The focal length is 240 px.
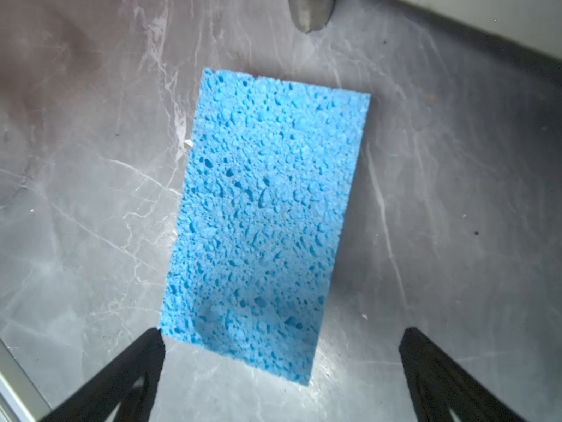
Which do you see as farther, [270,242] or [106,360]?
[106,360]

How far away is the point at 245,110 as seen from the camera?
0.11 metres

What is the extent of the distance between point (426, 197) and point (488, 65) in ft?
0.22

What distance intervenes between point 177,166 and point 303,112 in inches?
3.43

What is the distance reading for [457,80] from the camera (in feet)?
0.38

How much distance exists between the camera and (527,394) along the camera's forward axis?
117mm

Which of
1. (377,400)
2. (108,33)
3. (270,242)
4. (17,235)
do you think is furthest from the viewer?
(17,235)

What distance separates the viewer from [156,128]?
148mm

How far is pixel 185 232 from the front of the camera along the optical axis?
0.11 m

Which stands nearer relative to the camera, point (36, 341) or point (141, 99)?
point (141, 99)

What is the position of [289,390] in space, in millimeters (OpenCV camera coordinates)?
(5, 96, 140)

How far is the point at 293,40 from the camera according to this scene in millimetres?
130

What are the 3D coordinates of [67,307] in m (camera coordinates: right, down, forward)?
(-0.145, 0.061, 0.166)

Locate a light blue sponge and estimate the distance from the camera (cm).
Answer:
(266,219), 10.7 cm

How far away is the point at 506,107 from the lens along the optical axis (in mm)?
113

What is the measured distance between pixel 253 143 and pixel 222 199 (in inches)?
1.09

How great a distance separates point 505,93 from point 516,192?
0.05m

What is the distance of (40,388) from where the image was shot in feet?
0.57
